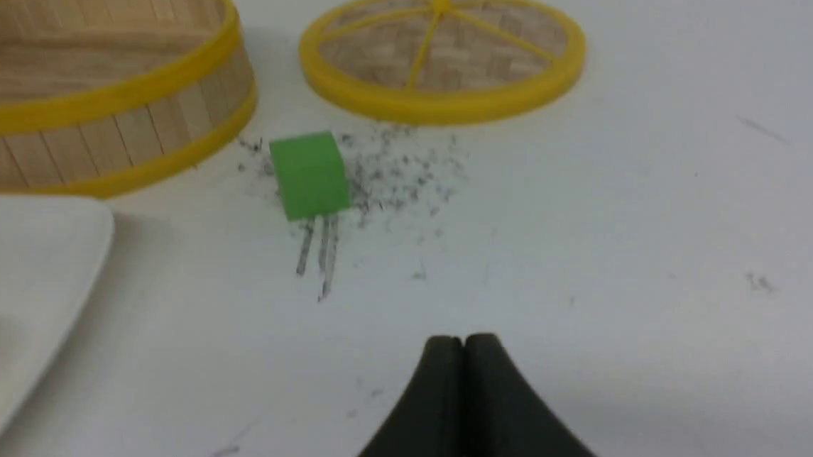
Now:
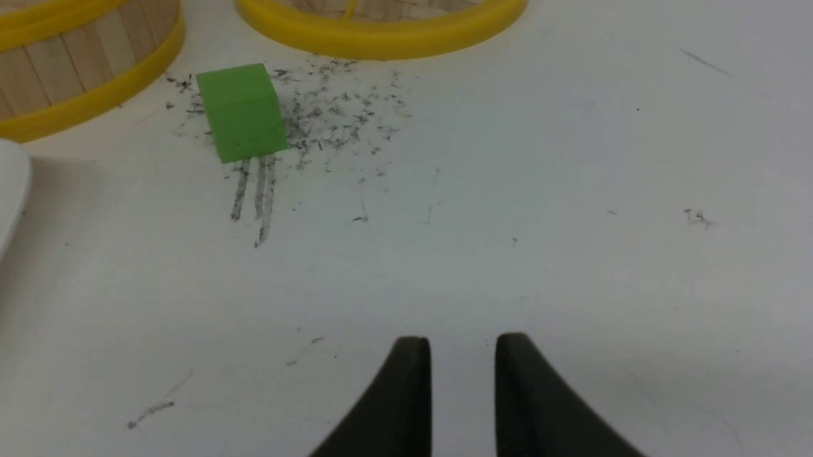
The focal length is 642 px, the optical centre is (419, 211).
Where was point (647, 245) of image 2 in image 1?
[709, 309]
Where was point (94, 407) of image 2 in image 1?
[163, 452]
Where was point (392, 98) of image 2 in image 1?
[450, 162]
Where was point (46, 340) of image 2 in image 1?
[121, 385]
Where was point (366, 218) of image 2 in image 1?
[425, 276]
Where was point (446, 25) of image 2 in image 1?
[502, 94]
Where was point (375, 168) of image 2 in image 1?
[433, 228]
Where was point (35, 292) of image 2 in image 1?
[112, 339]
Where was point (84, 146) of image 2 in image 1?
[162, 204]
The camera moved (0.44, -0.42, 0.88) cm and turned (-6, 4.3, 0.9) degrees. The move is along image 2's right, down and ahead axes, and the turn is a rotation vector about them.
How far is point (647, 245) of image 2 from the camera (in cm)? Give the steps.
Match in image 1: (709, 309)
Lens distortion: small
Without the rotation = (709, 309) rotated by (6, -4.3, -0.9) degrees = (651, 235)
Disparity in y = 235 - 245 = -10 px
Pixels from centre = 235 - 211 = 24 px
Depth = (focal length × move down - pixels from centre × move ahead) / disparity = (642 × (-0.42) - 24 × 0.88) / (-10) = (-269.64 - 21.12) / (-10) = -290.76 / (-10) = 29.1 cm
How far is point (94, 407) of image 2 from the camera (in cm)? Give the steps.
Match in image 1: (163, 452)
Lens distortion: small
Without the rotation = (163, 452) rotated by (6, -4.3, -0.9) degrees = (118, 389)
Disparity in x = 118 - 94 = 24 px
Pixels from centre = 118 - 419 = -301 px
Depth = (focal length × move right - pixels from centre × move ahead) / disparity = (642 × 0.44 - (-301) × 0.88) / 24 = (282.48 - (-264.88)) / 24 = 547.36 / 24 = 22.8 cm
